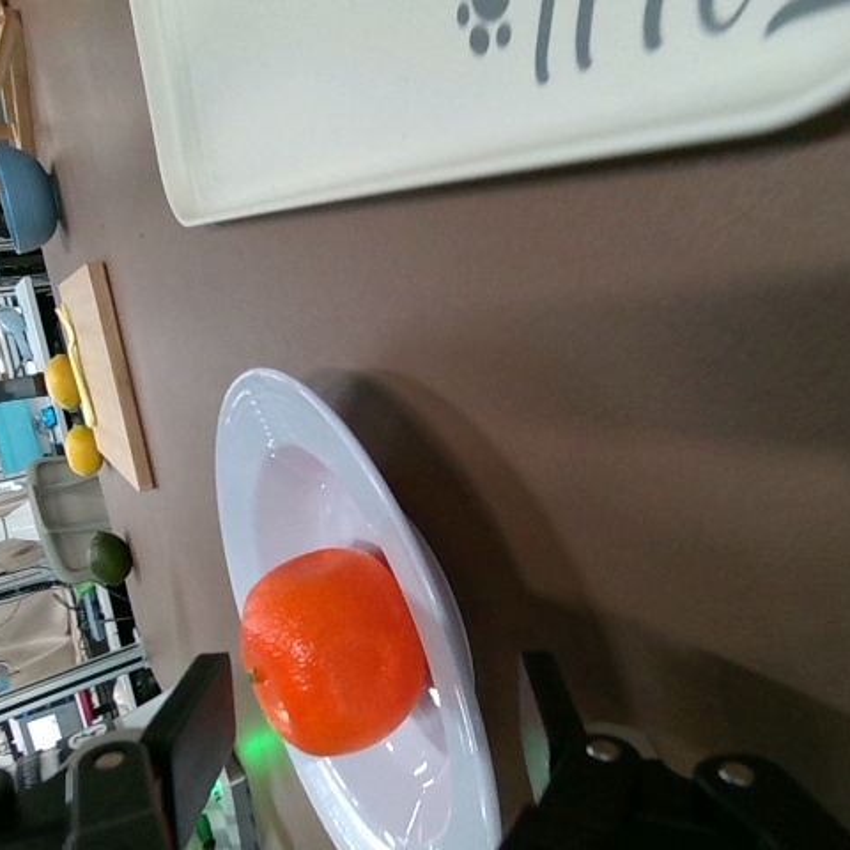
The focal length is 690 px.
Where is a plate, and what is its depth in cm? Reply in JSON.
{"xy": [300, 487], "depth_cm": 29.3}
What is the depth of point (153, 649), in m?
1.128
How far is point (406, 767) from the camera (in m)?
0.265
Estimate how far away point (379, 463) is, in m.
0.261
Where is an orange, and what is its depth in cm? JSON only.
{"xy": [335, 663], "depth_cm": 21.2}
